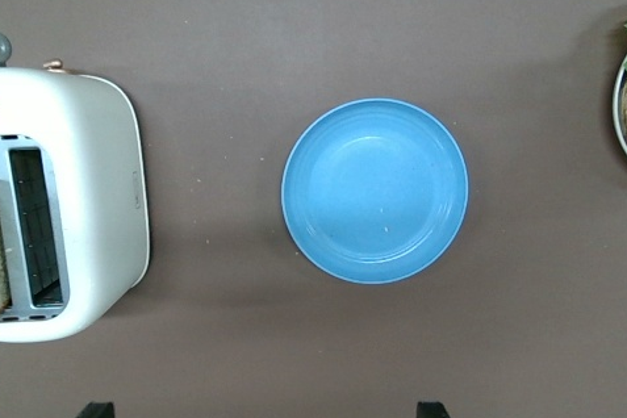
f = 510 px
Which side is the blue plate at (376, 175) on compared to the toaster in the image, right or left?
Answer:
Right.
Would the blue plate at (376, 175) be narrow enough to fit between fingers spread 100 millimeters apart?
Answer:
No.
